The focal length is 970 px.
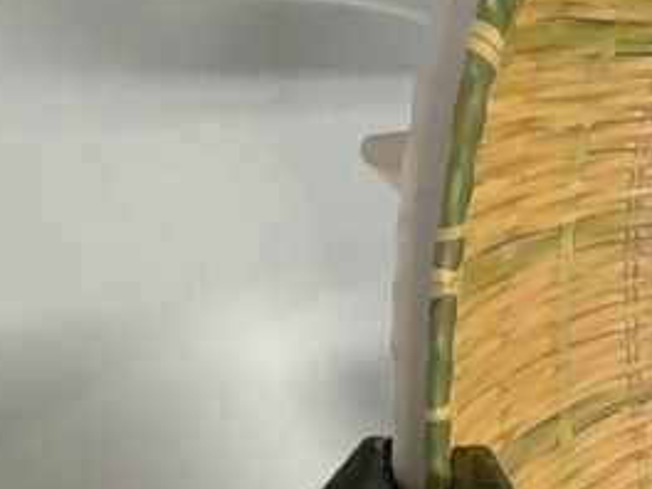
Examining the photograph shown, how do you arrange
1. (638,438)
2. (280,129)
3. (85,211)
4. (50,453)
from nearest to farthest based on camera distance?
(638,438), (50,453), (85,211), (280,129)

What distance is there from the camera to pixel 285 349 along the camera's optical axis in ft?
1.140

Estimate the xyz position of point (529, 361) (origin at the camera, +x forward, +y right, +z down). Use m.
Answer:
(0.202, 0.044, 0.025)

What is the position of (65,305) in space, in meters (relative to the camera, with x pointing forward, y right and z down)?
(0.272, -0.069, 0.017)

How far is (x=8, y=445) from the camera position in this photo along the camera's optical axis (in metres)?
0.247

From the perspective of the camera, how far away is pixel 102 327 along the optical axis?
282mm

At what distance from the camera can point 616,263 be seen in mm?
221

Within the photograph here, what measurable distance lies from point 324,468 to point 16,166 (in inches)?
5.92

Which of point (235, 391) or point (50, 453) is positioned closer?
point (50, 453)

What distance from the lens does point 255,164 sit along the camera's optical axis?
1.173ft

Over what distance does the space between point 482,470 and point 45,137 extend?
0.639 ft

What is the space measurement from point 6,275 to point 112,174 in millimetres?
53

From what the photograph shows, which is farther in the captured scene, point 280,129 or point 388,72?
point 388,72

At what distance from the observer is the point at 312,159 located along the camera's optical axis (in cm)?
38.9

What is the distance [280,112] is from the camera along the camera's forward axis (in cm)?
37.9

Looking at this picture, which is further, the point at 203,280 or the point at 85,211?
the point at 203,280

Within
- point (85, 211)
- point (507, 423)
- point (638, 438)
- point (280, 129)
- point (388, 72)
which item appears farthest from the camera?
point (388, 72)

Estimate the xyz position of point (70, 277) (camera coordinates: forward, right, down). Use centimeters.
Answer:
(27.6, -6.9, 1.0)

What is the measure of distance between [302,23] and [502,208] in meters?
0.230

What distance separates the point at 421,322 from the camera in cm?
11.9

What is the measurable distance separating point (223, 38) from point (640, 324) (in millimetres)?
195

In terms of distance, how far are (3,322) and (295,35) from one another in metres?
0.189

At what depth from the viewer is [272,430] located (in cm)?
33.0
